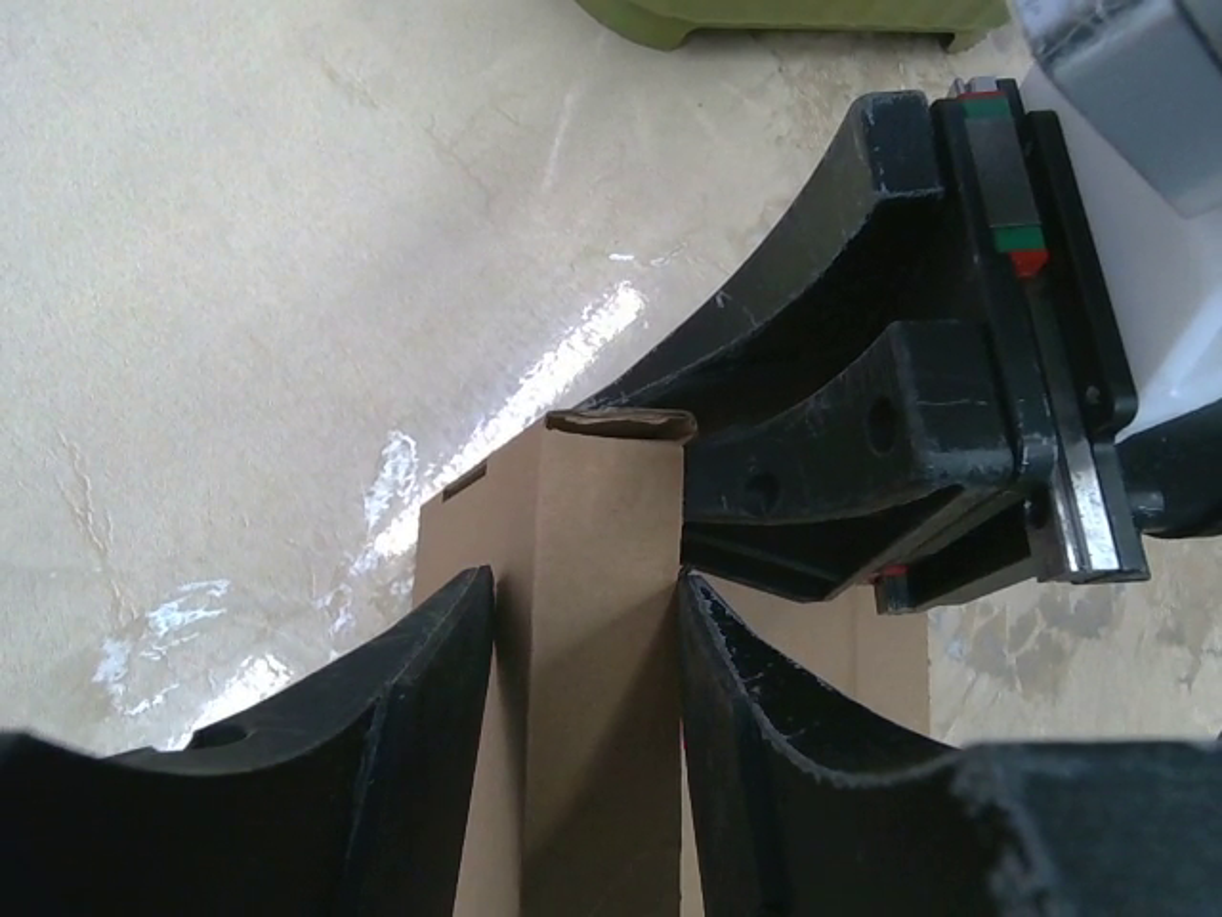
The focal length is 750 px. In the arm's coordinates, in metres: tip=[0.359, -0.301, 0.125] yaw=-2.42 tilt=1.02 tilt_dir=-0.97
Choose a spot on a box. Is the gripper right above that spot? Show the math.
Box: at (575, 511)
Going straight down, the gripper lands at: (582, 587)
Gap right in the picture ≈ -0.004 m
Gap up in the picture ≈ 0.014 m
Picture right, in the arm's axes = (cos(yaw), sin(yaw)) = (cos(-2.42), sin(-2.42)) = (-0.751, -0.661)
Picture up, in the arm's axes = (-sin(yaw), cos(yaw)) = (0.661, -0.751)
Move = gap right * picture right + gap up * picture up = -0.004 * (-0.751, -0.661) + 0.014 * (0.661, -0.751) = (0.012, -0.008) m
Goal = tip + move = (0.359, -0.301) + (0.012, -0.008) = (0.371, -0.309) m
Distance to move = sqrt(0.012^2 + (-0.008)^2) = 0.014 m
Lined up (within 0.02 m)? 0.014 < 0.02, so yes
